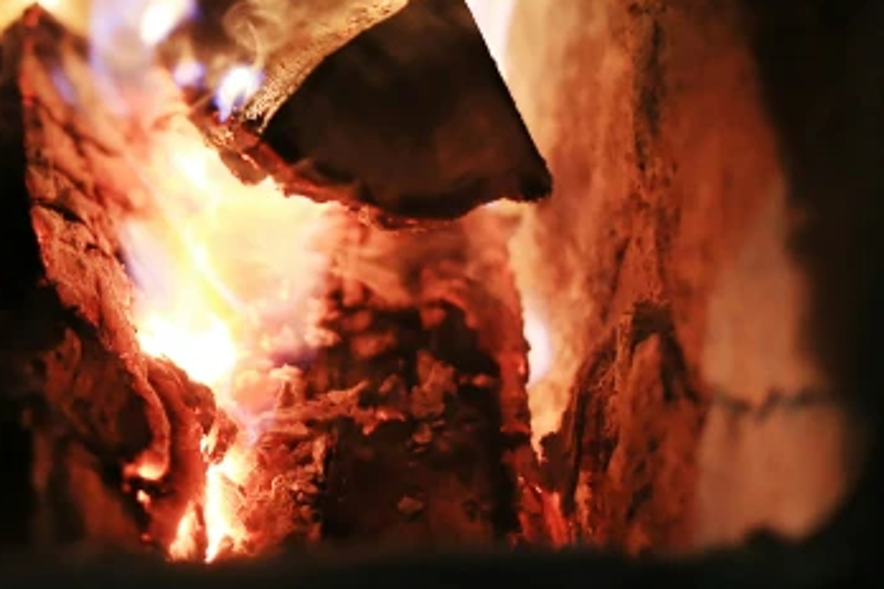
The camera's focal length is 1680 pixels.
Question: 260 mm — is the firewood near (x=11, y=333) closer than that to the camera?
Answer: No.

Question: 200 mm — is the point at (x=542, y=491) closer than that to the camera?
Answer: No.

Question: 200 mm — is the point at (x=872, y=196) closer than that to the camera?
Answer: No.

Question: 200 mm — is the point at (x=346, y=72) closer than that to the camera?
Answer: No.

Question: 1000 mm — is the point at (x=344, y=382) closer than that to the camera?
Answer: Yes.

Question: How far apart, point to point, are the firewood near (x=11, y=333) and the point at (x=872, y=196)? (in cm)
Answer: 20.3

